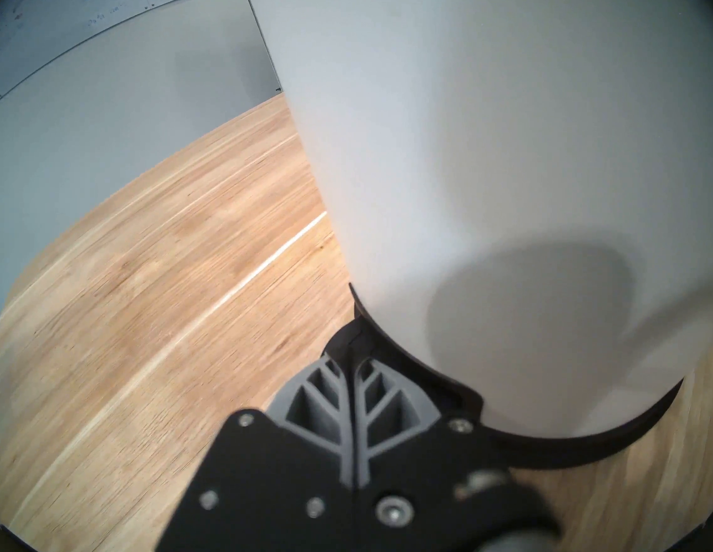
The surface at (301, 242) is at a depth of 24.6 centimeters.
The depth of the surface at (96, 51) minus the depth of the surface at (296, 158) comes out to 73.0 centimeters.
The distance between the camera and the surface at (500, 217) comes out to 6.3 centimeters.
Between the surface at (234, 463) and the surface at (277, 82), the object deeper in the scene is the surface at (277, 82).
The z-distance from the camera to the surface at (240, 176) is 38.0 centimeters.
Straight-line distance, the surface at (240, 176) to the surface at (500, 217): 38.2 centimeters.
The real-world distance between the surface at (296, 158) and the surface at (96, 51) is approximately 167.1 centimeters.
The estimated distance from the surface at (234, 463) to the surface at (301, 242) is 19.8 centimeters.
